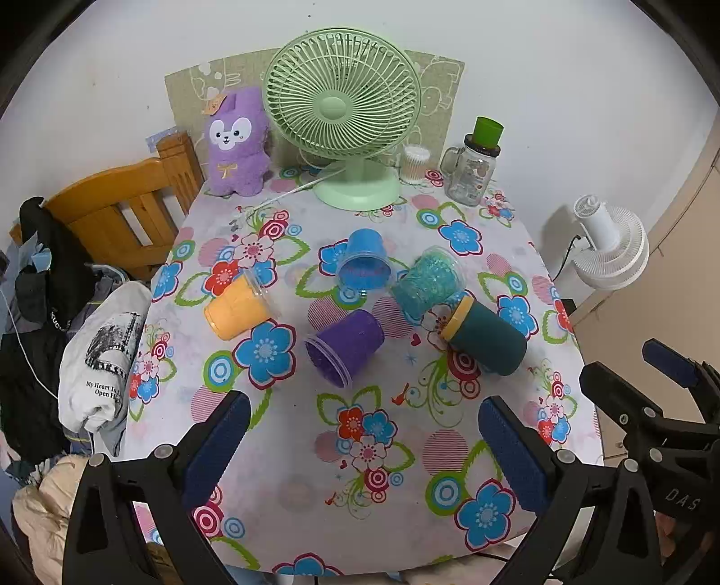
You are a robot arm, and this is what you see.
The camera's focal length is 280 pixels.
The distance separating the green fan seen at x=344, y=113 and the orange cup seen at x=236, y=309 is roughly 11 in.
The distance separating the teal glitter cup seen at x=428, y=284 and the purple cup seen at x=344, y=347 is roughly 5 in.
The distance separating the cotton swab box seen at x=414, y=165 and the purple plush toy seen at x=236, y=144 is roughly 14 in.
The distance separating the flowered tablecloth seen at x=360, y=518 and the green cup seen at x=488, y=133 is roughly 24 in.
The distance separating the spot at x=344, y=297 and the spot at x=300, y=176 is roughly 13 in.
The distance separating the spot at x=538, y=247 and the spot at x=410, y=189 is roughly 25 in.
